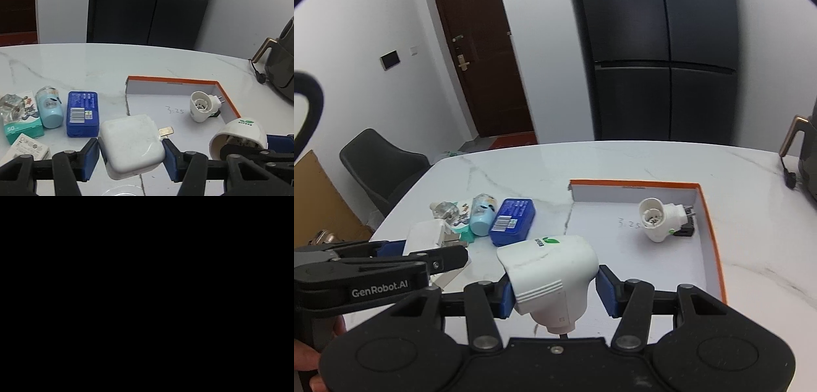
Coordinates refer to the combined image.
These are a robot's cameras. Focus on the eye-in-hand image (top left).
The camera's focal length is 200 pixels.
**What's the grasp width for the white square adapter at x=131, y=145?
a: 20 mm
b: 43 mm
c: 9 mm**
b

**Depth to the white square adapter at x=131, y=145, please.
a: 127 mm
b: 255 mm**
a

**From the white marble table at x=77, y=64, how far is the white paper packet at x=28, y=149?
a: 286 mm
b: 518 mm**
a

